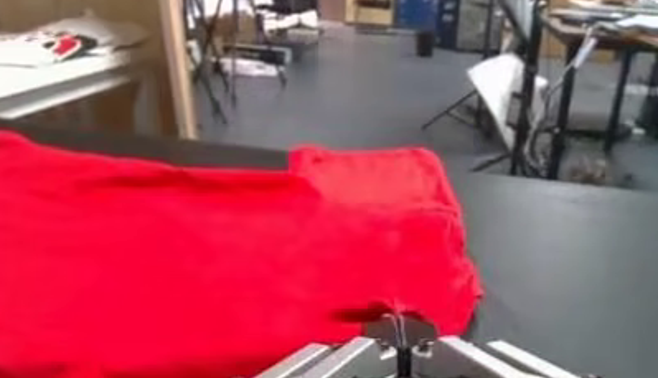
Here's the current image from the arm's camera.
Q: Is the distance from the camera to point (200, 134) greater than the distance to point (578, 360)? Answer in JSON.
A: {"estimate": true}
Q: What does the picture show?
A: A red piece of fabric lies on a dark table in front of a gripper, with a cluttered workspace and grey floor behind it.
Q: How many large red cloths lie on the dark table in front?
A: Just one
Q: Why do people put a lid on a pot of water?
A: To make it boil faster
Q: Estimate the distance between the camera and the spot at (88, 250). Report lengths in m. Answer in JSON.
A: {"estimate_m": 0.37}
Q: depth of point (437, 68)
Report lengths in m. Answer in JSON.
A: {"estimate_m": 5.00}
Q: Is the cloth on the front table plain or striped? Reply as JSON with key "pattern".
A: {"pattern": "plain"}
